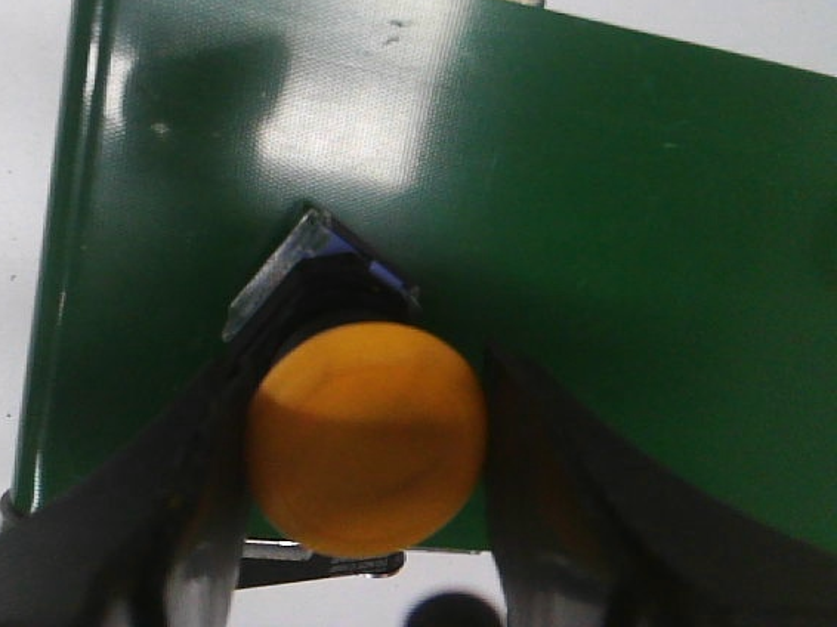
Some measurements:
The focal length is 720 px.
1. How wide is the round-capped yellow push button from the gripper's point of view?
~3.8 centimetres.
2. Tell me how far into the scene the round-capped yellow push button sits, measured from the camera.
~11.1 centimetres.
